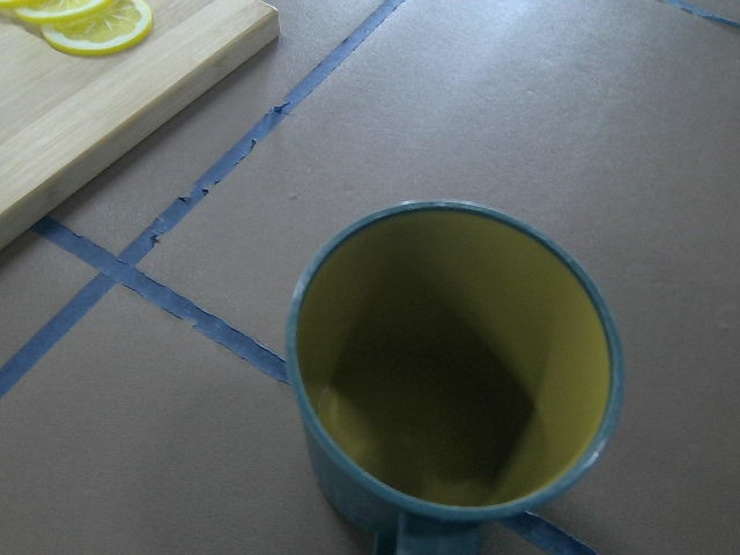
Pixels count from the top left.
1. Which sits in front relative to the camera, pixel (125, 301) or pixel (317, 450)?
pixel (317, 450)
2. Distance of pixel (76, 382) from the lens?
212 millimetres
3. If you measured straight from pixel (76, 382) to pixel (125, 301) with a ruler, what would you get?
39 millimetres
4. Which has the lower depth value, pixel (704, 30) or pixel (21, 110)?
pixel (21, 110)
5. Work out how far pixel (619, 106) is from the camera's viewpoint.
329 millimetres
